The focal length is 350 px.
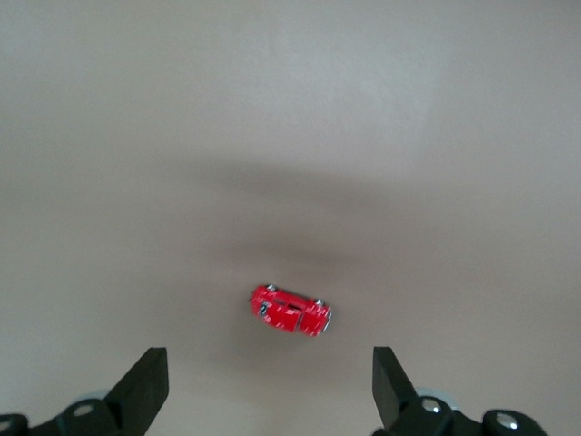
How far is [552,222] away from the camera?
37.7 centimetres

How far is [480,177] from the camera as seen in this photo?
14.40 inches

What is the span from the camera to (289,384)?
0.45m

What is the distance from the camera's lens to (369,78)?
34.7 cm

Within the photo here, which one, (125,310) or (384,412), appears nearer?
(384,412)

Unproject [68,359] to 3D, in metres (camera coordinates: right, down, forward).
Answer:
(-0.293, 0.179, 0.454)

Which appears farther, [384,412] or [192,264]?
[192,264]

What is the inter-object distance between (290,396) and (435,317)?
8.30 inches

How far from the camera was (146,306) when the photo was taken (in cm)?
42.7

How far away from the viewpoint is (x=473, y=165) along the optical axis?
1.190ft

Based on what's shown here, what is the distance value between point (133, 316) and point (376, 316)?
29.6cm

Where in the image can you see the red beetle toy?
(290,310)

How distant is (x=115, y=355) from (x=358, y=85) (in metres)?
0.44

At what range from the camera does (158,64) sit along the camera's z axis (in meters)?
0.35

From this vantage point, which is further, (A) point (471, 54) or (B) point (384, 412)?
(A) point (471, 54)

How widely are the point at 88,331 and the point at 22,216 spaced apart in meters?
0.16

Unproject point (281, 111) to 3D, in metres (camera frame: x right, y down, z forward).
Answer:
(-0.012, -0.113, 0.359)

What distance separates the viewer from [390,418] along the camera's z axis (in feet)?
0.38
